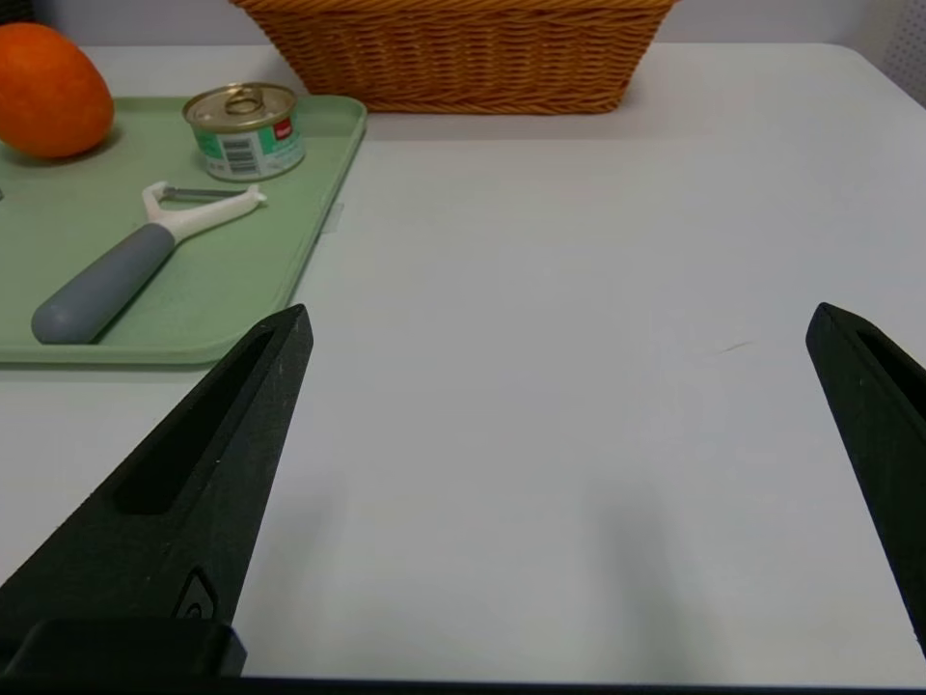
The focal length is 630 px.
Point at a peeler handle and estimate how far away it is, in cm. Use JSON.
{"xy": [76, 312], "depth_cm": 25.4}
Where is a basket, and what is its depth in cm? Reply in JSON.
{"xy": [423, 56], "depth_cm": 41.7}
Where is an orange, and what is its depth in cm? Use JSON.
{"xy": [33, 85], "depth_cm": 35.5}
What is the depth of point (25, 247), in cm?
31.3
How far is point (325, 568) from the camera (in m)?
0.187
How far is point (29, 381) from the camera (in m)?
0.245
